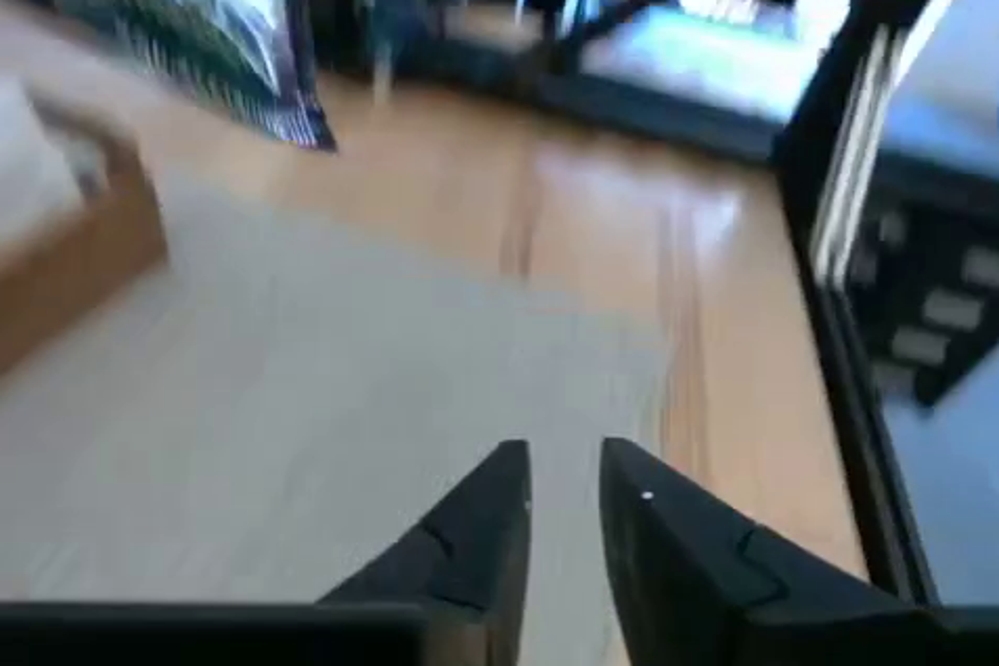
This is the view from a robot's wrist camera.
Compute the distance along the gripper's forward axis from the finger tips to the wooden box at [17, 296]. Use mm. About 169 mm
How far across, left or right, is the wooden box from the jaws? Use mm. Left: 209 mm
